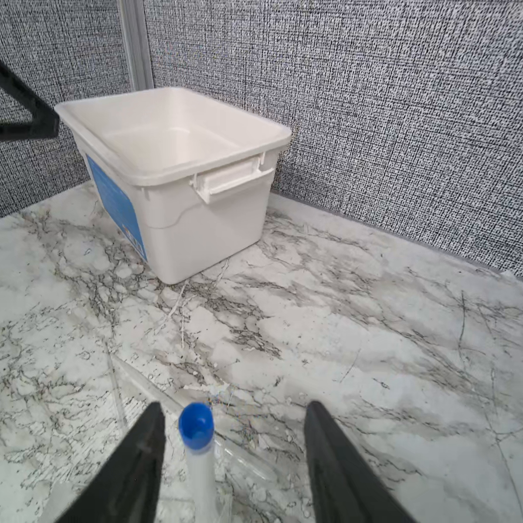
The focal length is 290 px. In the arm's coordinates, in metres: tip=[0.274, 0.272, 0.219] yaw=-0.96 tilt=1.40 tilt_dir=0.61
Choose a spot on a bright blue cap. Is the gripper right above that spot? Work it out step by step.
Bright blue cap: pixel (196, 426)
Spot straight below the gripper: below the image
Offset right in the image ≈ -0.017 m
Offset up in the image ≈ 0.016 m
Image right, in the arm's axes = (cos(yaw), sin(yaw)) = (cos(-0.96), sin(-0.96)) = (0.574, -0.819)
Image up, in the arm's axes = (-sin(yaw), cos(yaw)) = (0.819, 0.574)
Move = offset right · image right + offset up · image up = -0.017 · (0.574, -0.819) + 0.016 · (0.819, 0.574) = (0.003, 0.023) m
Target = tip + move = (0.274, 0.272) + (0.003, 0.023) = (0.277, 0.295) m
Length of the move = √(0.003² + 0.023²) = 0.023 m
Lined up (within 0.02 m)? 0.023 ≥ 0.02, so no
